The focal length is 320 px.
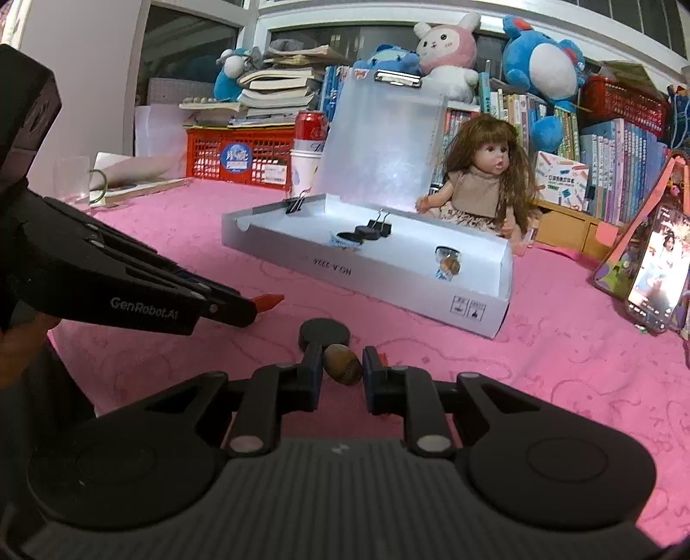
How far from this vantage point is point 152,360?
169 mm

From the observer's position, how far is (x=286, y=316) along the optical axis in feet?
0.767

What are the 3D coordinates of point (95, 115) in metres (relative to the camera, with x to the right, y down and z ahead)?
(-0.552, -0.359, 0.495)

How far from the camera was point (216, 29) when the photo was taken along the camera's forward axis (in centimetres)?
72.9

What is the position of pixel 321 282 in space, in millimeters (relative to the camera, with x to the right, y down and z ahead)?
(-19, 7, 290)

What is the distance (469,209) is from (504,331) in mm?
341

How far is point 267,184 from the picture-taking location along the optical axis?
0.723 meters

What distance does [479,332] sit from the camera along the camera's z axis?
0.770 ft

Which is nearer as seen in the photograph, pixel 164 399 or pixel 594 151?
pixel 164 399

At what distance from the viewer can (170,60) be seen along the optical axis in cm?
64.3

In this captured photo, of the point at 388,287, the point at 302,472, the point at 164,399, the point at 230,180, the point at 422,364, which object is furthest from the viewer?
the point at 230,180

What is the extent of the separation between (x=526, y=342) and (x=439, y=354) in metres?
0.089

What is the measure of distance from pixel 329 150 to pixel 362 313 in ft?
1.493

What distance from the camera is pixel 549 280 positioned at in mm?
382

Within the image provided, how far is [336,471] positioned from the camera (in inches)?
1.92

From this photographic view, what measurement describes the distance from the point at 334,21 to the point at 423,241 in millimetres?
775

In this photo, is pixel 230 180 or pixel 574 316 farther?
pixel 230 180
